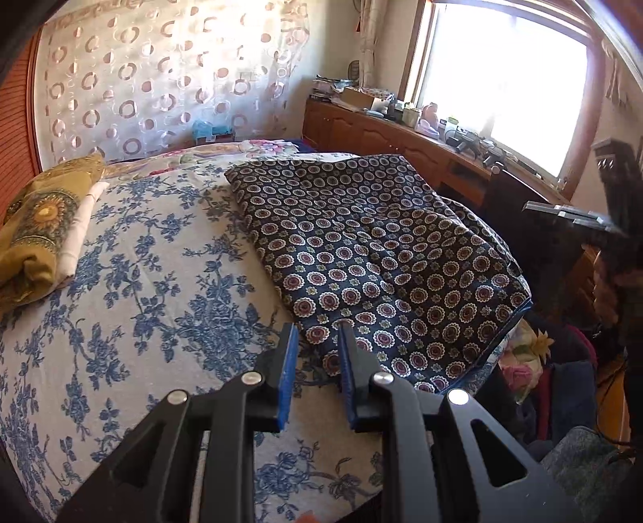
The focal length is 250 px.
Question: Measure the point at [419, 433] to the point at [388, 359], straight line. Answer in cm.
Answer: 10.7

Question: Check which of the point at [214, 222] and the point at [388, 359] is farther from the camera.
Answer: point at [214, 222]

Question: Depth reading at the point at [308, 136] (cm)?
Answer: 209.8

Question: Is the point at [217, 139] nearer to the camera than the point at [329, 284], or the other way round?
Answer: point at [329, 284]

